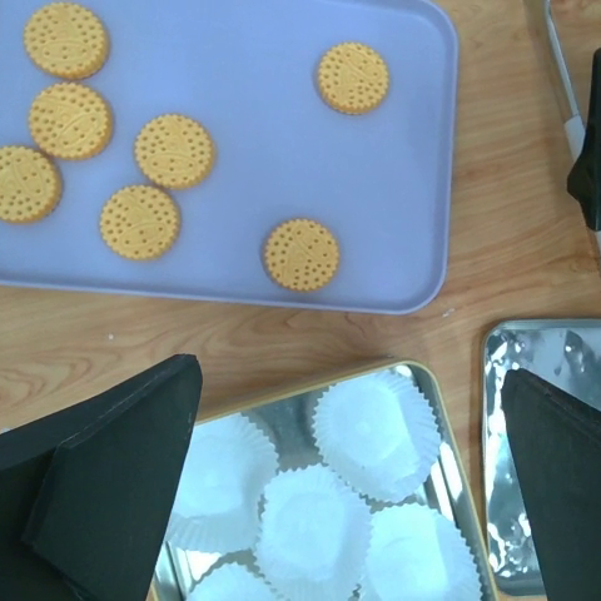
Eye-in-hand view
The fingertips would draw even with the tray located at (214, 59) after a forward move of twenty-seven centimetres.
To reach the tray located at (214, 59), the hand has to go left.
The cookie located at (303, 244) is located twenty-one centimetres from the end effector's fingertips.
